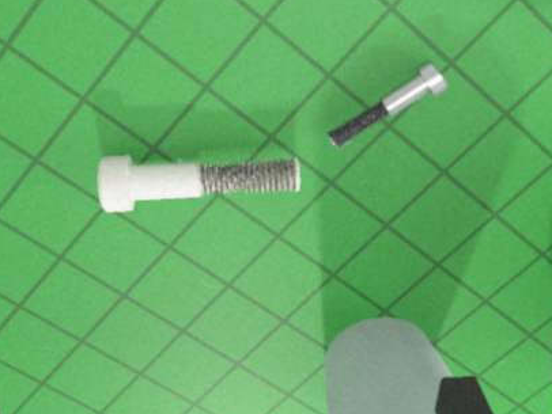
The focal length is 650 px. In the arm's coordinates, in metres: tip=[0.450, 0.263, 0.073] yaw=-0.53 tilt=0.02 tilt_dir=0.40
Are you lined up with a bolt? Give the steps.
Bolt: at (188, 179)
Going straight down, the gripper lands at: (211, 108)
Error right in the image ≈ -0.010 m
Error up in the image ≈ -0.026 m
Image right, in the arm's axes = (cos(yaw), sin(yaw)) = (cos(-0.53), sin(-0.53)) = (0.863, -0.506)
Image up, in the arm's axes = (-sin(yaw), cos(yaw)) = (0.506, 0.863)
Move = error right · image right + error up · image up = -0.010 · (0.863, -0.506) + (-0.026) · (0.506, 0.863) = (-0.022, -0.017) m
New position = tip + move = (0.450, 0.263) + (-0.022, -0.017) = (0.428, 0.246) m
Distance to move = √((-0.022)² + (-0.017)²) = 0.028 m
Lined up (within 0.02 m)? 0.028 ≥ 0.02, so no
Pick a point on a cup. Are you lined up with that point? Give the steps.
Cup: at (386, 411)
Going straight down, the gripper lands at: (211, 108)
Error right in the image ≈ 0.075 m
Error up in the image ≈ -0.117 m
Image right, in the arm's axes = (cos(yaw), sin(yaw)) = (cos(-0.53), sin(-0.53)) = (0.863, -0.506)
Image up, in the arm's axes = (-sin(yaw), cos(yaw)) = (0.506, 0.863)
Move = error right · image right + error up · image up = 0.075 · (0.863, -0.506) + (-0.117) · (0.506, 0.863) = (0.006, -0.139) m
New position = tip + move = (0.450, 0.263) + (0.006, -0.139) = (0.456, 0.124) m
Distance to move = √(0.006² + (-0.139)²) = 0.139 m
Lined up (within 0.02 m)? 0.139 ≥ 0.02, so no
